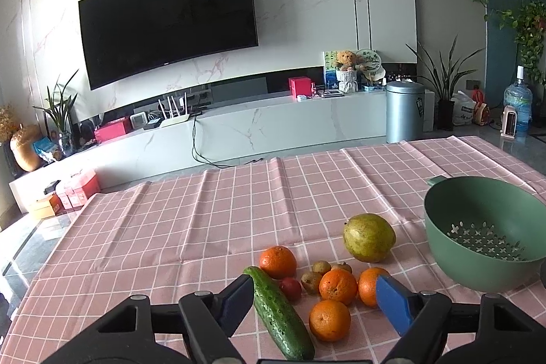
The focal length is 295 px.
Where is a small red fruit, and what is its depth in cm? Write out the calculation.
Location: (291, 289)
Edges: (285, 277), (299, 300)
Apparent size = √((299 - 285)² + (300 - 277)²) = 27 px
True size ≈ 3.2 cm
Depth = focal length × true size / apparent size = 295 × 3.2 / 27 = 35.0 cm
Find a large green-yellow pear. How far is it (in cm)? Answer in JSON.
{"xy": [369, 237], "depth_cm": 36.0}
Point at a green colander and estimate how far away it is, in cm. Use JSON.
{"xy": [443, 246], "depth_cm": 30.6}
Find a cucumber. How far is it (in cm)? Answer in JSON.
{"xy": [282, 315], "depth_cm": 28.6}
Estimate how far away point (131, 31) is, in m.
1.358
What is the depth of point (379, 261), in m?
0.377
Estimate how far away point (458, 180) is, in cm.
40.7
